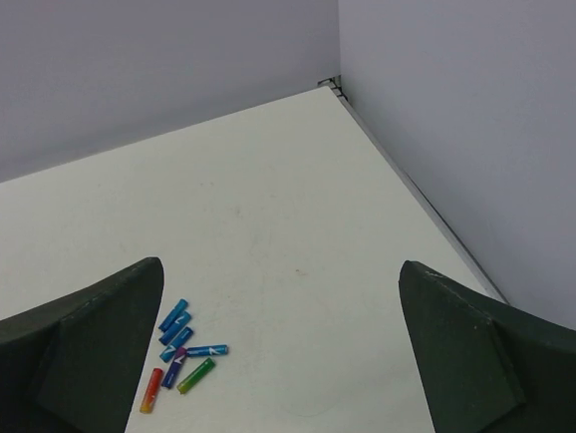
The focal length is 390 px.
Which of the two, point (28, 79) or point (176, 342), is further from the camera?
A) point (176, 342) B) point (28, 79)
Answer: B
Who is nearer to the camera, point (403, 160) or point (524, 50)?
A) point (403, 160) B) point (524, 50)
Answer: B
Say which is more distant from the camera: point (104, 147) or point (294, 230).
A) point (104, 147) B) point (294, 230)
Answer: A
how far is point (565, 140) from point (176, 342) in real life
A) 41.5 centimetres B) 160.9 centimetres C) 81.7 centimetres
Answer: A
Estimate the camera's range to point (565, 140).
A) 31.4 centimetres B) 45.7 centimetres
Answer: A
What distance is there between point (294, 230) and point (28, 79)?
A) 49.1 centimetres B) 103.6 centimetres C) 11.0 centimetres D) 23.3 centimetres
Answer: A
